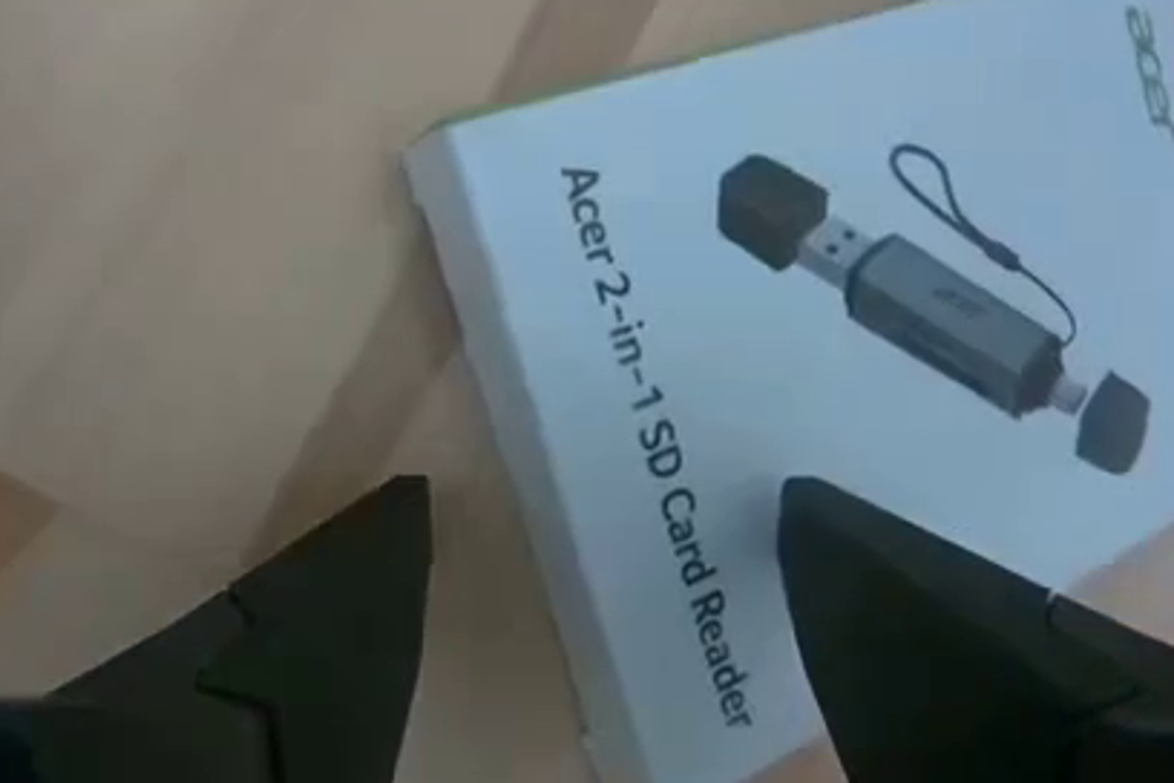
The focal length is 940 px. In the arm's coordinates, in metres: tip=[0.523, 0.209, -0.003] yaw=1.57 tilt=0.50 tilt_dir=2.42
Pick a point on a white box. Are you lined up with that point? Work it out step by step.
White box: pixel (703, 358)
Where the gripper would land: (608, 507)
Error right in the picture ~ 0.006 m
Error up in the picture ~ 0.018 m
Picture right, in the arm's axes = (cos(yaw), sin(yaw)) = (cos(1.57), sin(1.57)) = (0.001, 1.000)
Picture up, in the arm's axes = (-sin(yaw), cos(yaw)) = (-1.000, 0.001)
Move = error right * picture right + error up * picture up = 0.006 * (0.001, 1.000) + 0.018 * (-1.000, 0.001) = (-0.018, 0.006) m
New position = tip + move = (0.523, 0.209) + (-0.018, 0.006) = (0.505, 0.215) m
Distance to move = sqrt((-0.018)**2 + 0.006**2) = 0.019 m
Lined up (within 0.02 m)? 0.019 < 0.02, so yes
